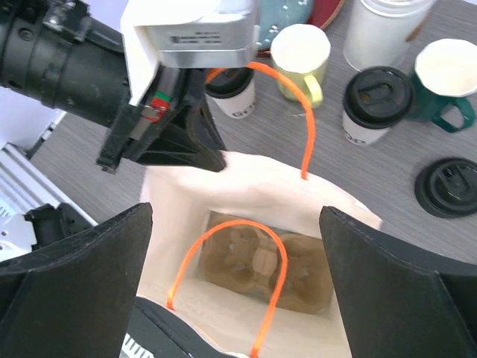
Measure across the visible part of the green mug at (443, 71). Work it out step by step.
True size: about 12.0 cm
Opposite edges: (440, 127), (446, 38)
Size in pixels = sqrt((446 - 440)^2 + (127 - 38)^2) = 89 px
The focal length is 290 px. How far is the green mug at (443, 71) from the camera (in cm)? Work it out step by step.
Distance from the camera = focal length * true size / size in pixels = 290 * 12.0 / 89 = 39.1 cm
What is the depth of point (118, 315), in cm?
11.0
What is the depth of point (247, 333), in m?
0.246
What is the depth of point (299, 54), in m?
0.423
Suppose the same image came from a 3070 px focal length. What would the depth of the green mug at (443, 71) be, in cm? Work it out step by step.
Distance from the camera = focal length * true size / size in pixels = 3070 * 12.0 / 89 = 413.9 cm
